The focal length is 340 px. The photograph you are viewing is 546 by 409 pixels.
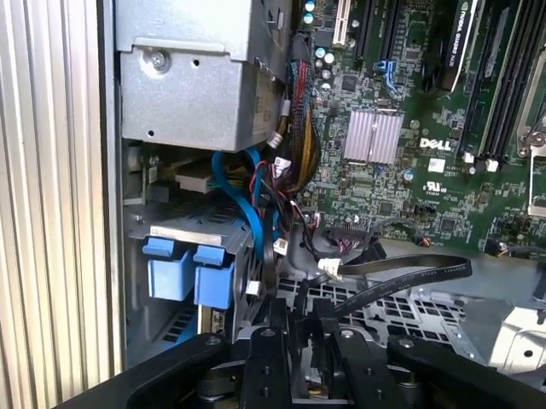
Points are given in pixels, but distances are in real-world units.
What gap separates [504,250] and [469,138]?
108mm

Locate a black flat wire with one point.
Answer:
(412,280)

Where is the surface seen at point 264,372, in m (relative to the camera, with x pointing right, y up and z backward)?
(-0.002, -0.043, -0.087)

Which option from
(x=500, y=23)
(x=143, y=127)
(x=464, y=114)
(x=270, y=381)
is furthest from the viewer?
(x=464, y=114)

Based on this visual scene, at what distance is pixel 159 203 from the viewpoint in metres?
0.24

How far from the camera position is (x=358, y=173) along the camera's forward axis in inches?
12.06

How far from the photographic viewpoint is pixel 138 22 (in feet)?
0.52

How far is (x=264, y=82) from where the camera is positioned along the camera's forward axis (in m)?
0.21

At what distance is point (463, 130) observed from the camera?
0.28 m

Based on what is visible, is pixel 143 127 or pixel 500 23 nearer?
pixel 143 127

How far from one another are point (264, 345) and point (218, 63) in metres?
0.13

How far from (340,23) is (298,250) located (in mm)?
208

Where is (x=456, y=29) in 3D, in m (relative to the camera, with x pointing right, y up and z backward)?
(0.112, 0.110, -0.205)

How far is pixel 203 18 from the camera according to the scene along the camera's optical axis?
0.507 feet

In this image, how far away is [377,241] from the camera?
32.1 centimetres

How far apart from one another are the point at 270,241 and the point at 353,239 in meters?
0.12

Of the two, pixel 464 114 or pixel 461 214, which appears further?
pixel 461 214

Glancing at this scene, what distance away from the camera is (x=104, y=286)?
0.651 feet
